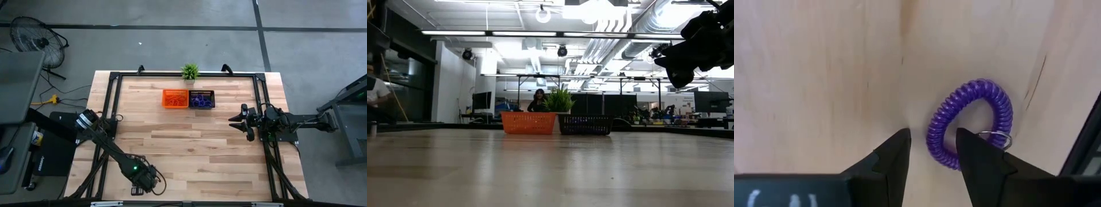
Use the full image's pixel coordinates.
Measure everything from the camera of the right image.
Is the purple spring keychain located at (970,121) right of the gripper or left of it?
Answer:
Right.
